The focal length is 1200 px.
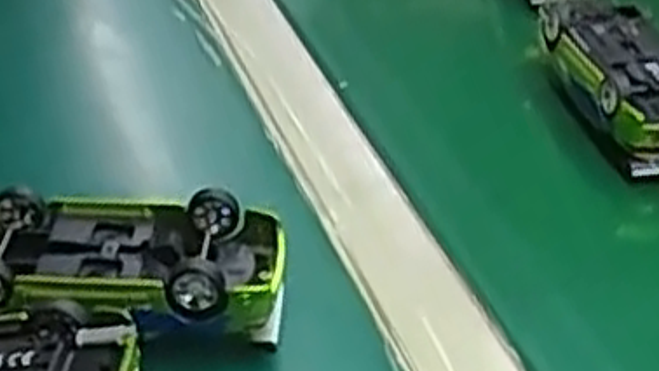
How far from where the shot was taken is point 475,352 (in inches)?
17.26

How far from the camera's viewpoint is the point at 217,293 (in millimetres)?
415

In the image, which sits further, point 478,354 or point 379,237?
point 379,237

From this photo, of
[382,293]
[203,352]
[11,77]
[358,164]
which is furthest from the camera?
[11,77]

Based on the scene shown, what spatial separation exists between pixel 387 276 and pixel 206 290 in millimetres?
96

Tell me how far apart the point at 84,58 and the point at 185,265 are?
10.07 inches

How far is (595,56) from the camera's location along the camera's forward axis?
57.4 cm

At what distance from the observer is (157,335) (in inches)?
16.77

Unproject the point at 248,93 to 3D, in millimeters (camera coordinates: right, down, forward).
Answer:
(-40, -46, 593)

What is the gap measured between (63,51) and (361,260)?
0.240 meters

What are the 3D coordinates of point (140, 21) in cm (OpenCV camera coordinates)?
(-10.3, -9.0, 65.0)

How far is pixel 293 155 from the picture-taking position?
0.551 meters

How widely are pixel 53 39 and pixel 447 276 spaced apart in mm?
292

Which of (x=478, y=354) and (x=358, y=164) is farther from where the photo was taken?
(x=358, y=164)

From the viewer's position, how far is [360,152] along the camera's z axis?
0.535m

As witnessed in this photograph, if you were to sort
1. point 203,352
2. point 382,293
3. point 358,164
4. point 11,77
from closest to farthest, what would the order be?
1. point 203,352
2. point 382,293
3. point 358,164
4. point 11,77

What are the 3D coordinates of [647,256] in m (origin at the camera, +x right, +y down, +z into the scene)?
(0.149, 0.034, 0.572)

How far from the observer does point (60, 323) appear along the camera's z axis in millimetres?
374

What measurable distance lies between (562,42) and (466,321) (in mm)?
202

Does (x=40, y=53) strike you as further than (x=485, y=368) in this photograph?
Yes

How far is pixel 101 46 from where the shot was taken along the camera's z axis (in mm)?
635

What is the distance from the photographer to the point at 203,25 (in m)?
0.643
